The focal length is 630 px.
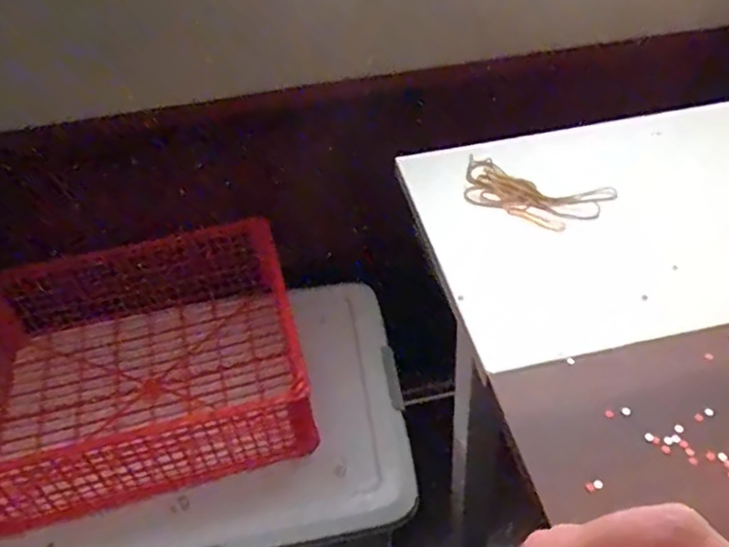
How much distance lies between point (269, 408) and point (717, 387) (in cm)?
59.2

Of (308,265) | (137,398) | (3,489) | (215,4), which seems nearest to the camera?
(215,4)

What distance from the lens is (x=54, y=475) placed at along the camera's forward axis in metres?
0.82

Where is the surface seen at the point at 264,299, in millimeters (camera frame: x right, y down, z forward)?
(-181, 48, 1146)

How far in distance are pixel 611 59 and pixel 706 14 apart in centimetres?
13.8

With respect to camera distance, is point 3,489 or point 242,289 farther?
point 242,289

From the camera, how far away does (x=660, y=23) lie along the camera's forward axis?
88.3cm

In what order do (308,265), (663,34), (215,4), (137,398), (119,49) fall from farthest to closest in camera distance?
(308,265), (137,398), (663,34), (215,4), (119,49)

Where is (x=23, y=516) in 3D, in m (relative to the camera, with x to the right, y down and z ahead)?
(-0.444, 0.317, 0.837)

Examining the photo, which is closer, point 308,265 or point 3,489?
point 3,489

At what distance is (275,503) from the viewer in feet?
2.77

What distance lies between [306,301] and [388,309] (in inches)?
6.01

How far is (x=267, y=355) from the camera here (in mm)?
1040

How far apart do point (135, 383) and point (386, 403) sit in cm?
40.4

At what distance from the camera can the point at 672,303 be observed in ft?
1.58

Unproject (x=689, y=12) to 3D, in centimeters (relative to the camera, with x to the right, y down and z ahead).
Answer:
(46.2, -37.1, 87.5)

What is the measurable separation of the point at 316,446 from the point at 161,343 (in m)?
0.35

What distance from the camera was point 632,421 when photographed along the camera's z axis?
40.3 centimetres

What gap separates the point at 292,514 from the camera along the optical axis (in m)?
0.83

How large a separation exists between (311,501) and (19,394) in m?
0.49

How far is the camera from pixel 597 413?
0.41m

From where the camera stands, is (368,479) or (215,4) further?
(368,479)

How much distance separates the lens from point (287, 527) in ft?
2.70
